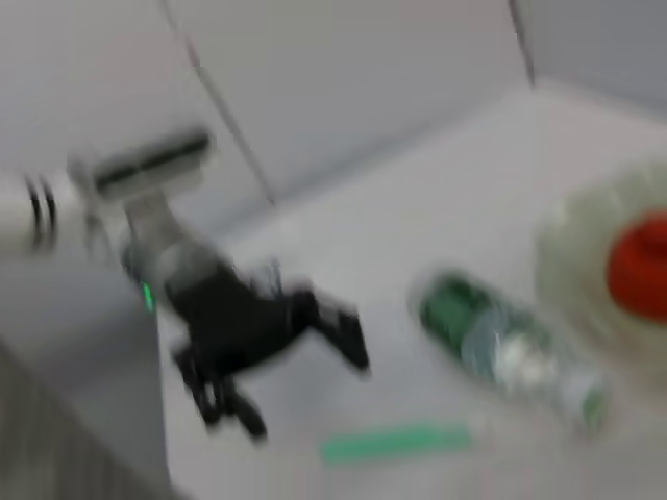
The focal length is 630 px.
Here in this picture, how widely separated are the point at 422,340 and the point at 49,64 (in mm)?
545

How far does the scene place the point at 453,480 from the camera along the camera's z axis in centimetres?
42.6

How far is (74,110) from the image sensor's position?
2.552 ft

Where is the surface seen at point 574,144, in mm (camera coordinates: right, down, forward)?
(278, -128, 755)

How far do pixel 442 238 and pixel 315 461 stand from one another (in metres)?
0.302

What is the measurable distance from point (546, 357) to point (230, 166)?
21.00 inches

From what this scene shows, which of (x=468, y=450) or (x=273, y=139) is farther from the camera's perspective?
(x=273, y=139)

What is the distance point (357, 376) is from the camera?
54.9 cm

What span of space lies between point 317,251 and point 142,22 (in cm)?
34.2

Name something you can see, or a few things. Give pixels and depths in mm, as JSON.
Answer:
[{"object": "green stick", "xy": [395, 443], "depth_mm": 471}, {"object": "bottle", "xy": [499, 349], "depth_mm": 462}]

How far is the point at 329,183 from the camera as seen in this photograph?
90.7cm

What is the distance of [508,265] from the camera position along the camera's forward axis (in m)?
0.603

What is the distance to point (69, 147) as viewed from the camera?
0.794 m

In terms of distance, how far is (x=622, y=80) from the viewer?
0.724 m

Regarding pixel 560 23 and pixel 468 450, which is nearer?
pixel 468 450

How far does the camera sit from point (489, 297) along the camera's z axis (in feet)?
1.578

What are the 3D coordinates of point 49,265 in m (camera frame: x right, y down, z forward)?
(-0.388, 0.018, 0.850)

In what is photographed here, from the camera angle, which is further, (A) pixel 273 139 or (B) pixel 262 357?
(A) pixel 273 139
